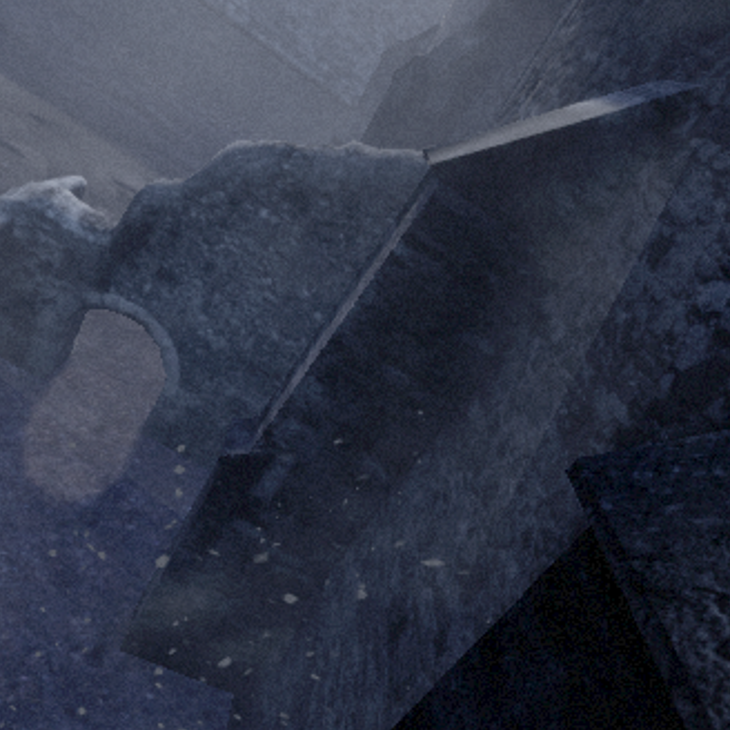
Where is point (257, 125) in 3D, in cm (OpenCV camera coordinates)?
(-419, -901, 3068)

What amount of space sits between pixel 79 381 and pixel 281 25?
24330 mm

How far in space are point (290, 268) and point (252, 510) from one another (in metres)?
3.54

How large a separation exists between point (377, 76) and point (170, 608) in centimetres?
2008

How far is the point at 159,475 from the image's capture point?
8550 mm

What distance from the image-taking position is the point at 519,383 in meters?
4.36

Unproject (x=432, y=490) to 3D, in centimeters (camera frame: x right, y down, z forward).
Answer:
(46, 86, 467)

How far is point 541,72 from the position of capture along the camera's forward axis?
8010 mm

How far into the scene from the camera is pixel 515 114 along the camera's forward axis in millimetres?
8111

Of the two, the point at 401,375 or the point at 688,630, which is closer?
the point at 688,630

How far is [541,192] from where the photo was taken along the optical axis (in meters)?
4.56

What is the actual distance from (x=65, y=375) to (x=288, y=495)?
502 centimetres

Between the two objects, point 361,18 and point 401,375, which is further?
point 361,18

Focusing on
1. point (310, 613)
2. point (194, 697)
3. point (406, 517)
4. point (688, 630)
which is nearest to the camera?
point (688, 630)

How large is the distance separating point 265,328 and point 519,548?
5694 mm

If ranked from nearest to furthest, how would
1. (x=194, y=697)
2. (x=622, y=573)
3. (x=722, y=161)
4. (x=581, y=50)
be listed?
(x=622, y=573)
(x=722, y=161)
(x=194, y=697)
(x=581, y=50)

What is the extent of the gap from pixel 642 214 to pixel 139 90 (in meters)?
23.8

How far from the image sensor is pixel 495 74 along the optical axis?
13.9 metres

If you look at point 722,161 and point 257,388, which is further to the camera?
point 257,388

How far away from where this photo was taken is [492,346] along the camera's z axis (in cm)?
497

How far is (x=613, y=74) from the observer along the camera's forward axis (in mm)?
5893

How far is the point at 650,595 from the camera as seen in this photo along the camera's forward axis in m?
0.80

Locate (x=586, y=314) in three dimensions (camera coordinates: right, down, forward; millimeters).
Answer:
(1244, -246, 4075)
